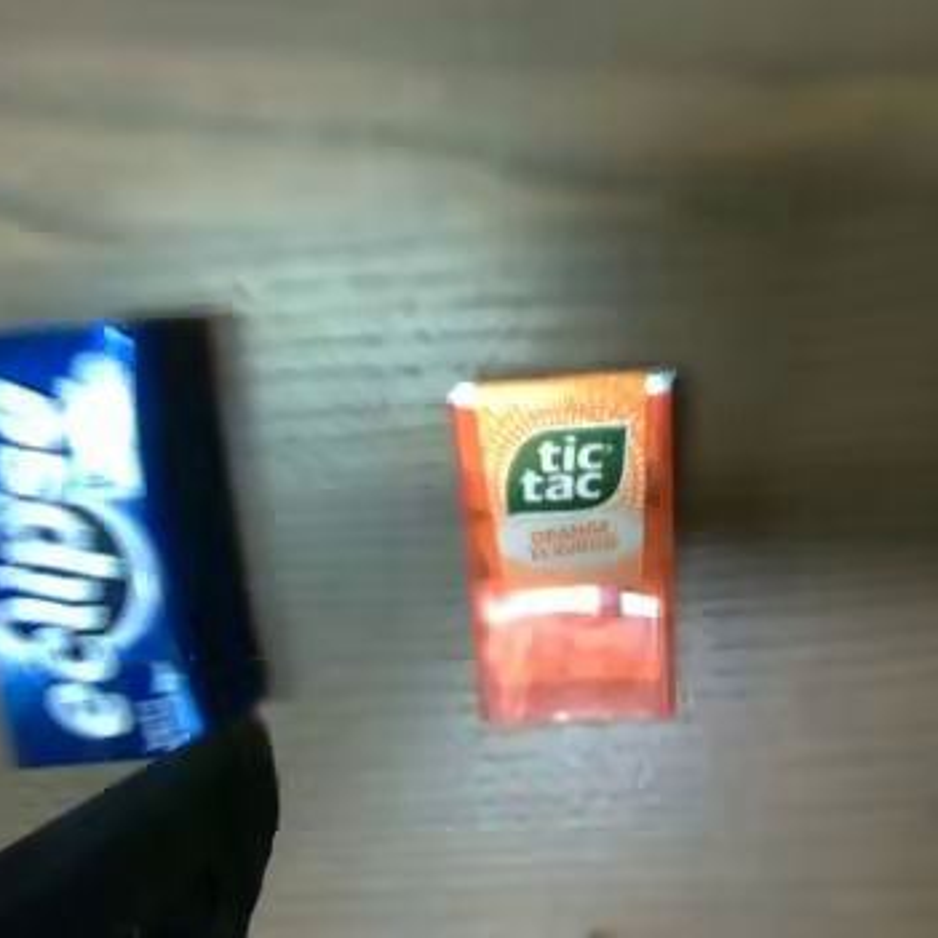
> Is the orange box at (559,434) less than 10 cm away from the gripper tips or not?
yes
